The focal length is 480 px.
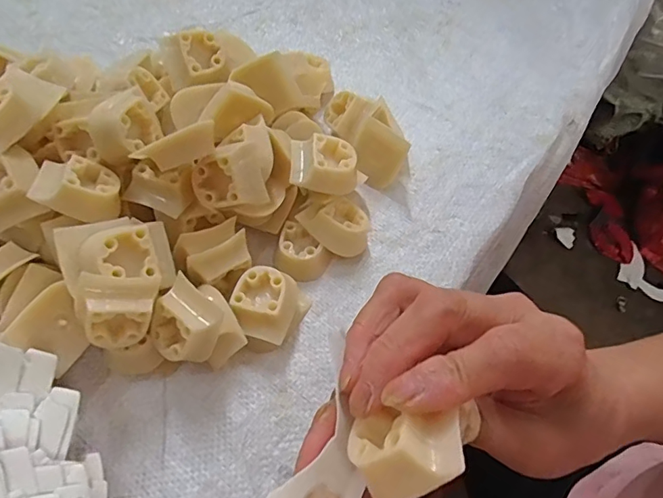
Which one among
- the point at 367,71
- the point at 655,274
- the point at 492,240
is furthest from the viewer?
the point at 655,274

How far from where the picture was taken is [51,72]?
306 mm

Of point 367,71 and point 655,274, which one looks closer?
point 367,71

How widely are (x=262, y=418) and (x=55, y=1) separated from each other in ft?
1.503

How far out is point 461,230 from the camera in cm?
34.4

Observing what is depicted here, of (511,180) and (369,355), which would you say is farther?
(511,180)

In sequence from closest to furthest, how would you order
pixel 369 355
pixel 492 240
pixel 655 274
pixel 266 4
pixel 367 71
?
pixel 369 355 → pixel 492 240 → pixel 367 71 → pixel 266 4 → pixel 655 274

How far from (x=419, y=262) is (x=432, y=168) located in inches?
3.28

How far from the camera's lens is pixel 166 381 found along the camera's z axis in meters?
0.290

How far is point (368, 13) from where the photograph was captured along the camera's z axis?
1.536 feet

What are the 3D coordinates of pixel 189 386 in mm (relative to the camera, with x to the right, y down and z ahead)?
(-84, 81, 288)

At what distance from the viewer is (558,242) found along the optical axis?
1.161 metres

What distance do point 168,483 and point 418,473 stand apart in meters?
0.172

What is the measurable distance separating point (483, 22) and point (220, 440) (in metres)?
0.424

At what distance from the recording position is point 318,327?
30.6cm

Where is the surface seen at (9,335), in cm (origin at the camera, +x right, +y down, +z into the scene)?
(-16.7, 4.5, 25.1)

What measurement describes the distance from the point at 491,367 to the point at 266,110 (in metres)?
0.229

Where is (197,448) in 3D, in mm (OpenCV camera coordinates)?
(-75, 111, 270)

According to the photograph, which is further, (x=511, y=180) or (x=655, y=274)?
(x=655, y=274)

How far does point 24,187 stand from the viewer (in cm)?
26.1

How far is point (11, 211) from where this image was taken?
0.262 metres

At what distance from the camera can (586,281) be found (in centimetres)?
112.7

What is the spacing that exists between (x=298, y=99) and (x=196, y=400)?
20.7 centimetres
